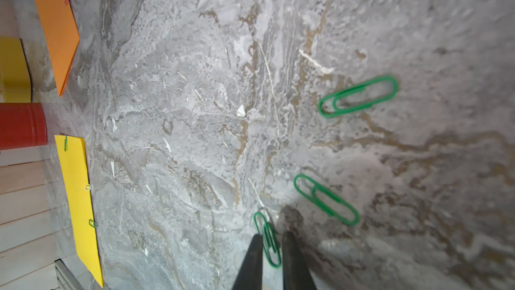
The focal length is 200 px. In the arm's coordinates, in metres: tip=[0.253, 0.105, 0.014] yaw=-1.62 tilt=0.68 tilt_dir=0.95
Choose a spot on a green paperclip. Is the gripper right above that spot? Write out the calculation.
Green paperclip: at (269, 241)
Going straight down, the gripper lands at: (283, 238)
Gap right in the picture ≈ -0.009 m
Gap up in the picture ≈ -0.004 m
Picture right, in the arm's axes = (cos(yaw), sin(yaw)) = (cos(-1.62), sin(-1.62)) = (-0.049, -0.999)
Picture up, in the arm's axes = (-sin(yaw), cos(yaw)) = (0.999, -0.049)
Move = gap right * picture right + gap up * picture up = -0.009 * (-0.049, -0.999) + (-0.004) * (0.999, -0.049) = (-0.004, 0.009) m
Target = tip + move = (0.253, 0.105) + (-0.004, 0.009) = (0.249, 0.114) m
Length of the move = sqrt((-0.004)^2 + 0.009^2) = 0.010 m
Lined up (within 0.02 m)? 0.010 < 0.02, so yes
